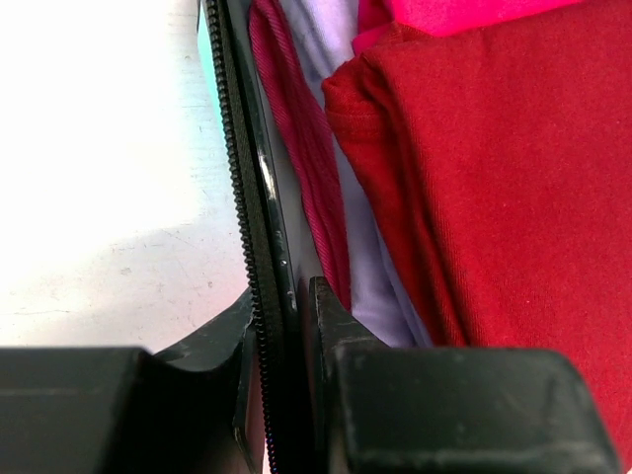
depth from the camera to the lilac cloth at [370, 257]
6.0in from the camera.
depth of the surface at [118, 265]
7.3in from the camera.
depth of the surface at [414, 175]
4.9in from the camera.
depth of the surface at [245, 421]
2.9in from the camera.
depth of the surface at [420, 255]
5.1in from the camera.
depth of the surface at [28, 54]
6.7in from the camera.
